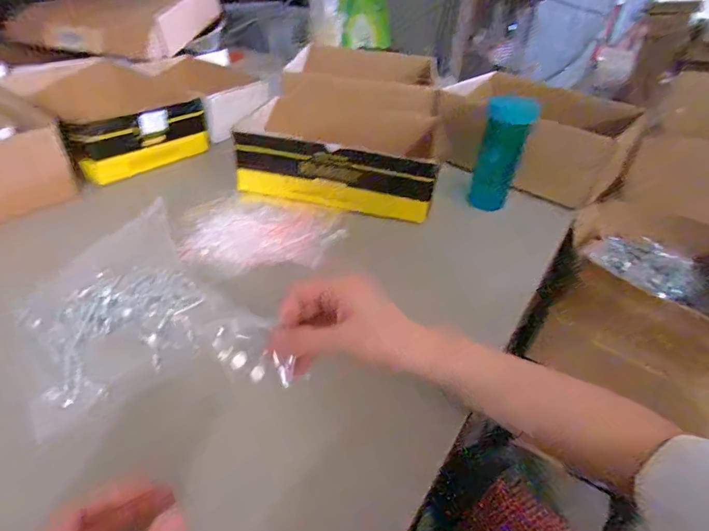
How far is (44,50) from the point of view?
2.913ft

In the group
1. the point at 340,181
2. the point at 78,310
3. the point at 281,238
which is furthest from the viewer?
the point at 340,181

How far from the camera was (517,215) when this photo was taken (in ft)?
2.41

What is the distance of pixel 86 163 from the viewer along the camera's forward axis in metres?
0.62

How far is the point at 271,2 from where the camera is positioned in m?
1.25

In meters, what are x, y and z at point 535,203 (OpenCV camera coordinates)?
(0.309, -0.106, 0.706)

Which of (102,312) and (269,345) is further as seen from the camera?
(102,312)

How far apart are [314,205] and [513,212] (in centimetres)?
35.9

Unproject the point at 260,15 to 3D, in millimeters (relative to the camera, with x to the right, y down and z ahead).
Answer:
(-288, -768, 1267)

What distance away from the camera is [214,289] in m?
0.48

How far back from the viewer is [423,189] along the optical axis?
1.955ft

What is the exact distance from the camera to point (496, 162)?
658 mm

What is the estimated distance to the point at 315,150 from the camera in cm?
60.3

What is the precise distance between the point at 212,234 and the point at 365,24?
4.082ft

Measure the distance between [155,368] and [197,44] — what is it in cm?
88.0

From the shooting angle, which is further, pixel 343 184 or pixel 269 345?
pixel 343 184

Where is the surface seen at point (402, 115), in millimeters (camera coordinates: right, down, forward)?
(93, -289, 794)

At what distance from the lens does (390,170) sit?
0.59 metres

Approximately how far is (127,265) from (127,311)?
6.9cm

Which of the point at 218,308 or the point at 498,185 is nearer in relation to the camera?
the point at 218,308

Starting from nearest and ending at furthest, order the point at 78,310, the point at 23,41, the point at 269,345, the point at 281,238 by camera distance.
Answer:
the point at 269,345, the point at 78,310, the point at 281,238, the point at 23,41

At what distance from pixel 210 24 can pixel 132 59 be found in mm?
214

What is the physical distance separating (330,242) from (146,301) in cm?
23.0
